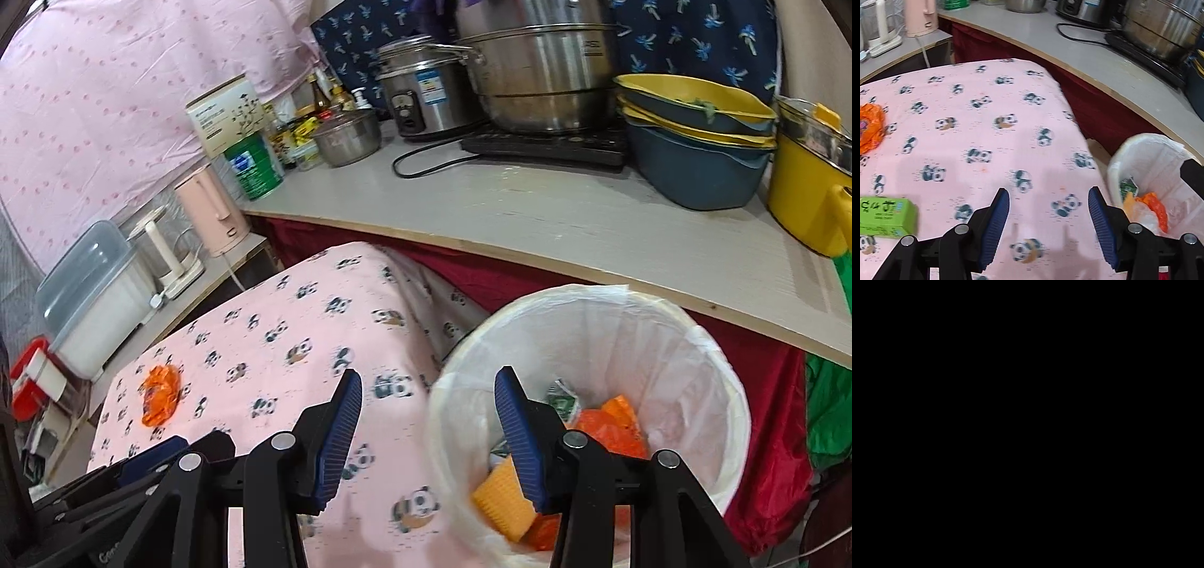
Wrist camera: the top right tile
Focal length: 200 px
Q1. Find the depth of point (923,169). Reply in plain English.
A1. It's 24.6 centimetres away.

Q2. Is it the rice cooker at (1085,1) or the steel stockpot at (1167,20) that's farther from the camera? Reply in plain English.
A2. I think the rice cooker.

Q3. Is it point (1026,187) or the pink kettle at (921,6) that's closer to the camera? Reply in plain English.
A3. Point (1026,187) is in front.

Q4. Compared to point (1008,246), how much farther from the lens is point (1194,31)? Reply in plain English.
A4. The gap is 14.3 centimetres.

